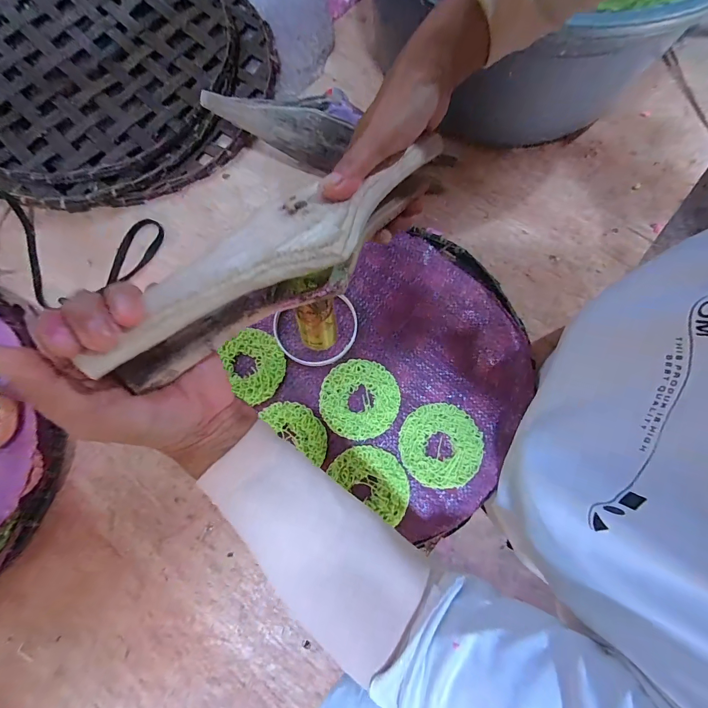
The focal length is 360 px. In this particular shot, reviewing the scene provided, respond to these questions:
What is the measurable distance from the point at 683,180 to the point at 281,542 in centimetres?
58.8

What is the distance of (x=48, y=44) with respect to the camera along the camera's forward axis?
477 millimetres

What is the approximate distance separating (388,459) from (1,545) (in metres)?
0.375

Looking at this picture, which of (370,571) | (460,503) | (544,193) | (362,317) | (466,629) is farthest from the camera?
(544,193)

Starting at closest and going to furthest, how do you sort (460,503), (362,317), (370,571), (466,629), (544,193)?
(466,629) < (370,571) < (460,503) < (362,317) < (544,193)

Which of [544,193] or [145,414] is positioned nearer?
[145,414]

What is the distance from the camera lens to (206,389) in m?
0.230

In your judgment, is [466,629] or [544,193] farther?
[544,193]

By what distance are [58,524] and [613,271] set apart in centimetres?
64.7

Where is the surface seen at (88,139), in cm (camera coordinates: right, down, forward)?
(-32.2, -26.1, 43.7)

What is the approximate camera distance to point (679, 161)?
0.441m

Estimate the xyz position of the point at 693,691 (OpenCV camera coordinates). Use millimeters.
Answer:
(131, 130, 139)

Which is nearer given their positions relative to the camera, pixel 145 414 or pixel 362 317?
pixel 145 414

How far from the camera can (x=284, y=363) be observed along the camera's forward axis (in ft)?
1.236

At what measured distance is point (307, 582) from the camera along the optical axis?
22.0cm

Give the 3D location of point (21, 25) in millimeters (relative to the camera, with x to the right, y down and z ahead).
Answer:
(-447, -441, 482)

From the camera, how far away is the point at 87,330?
0.549 feet

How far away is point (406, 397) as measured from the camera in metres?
0.373

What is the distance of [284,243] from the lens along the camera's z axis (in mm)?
207

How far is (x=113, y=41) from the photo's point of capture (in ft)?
1.559

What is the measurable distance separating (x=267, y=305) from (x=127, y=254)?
284 millimetres

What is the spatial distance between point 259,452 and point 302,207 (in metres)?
0.162

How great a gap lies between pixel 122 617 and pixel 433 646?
309 millimetres
